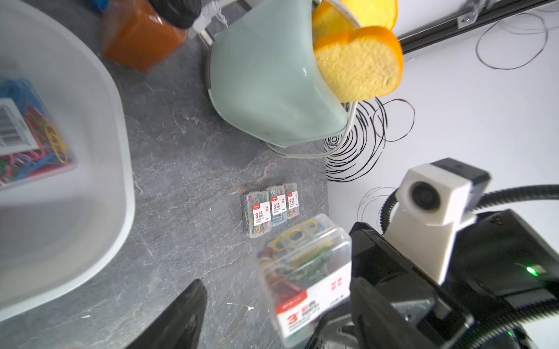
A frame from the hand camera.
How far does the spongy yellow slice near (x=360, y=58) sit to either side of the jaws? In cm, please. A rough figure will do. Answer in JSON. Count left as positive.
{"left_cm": -9}
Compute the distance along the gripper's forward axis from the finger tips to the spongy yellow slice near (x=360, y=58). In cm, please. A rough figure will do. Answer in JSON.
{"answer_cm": 18}
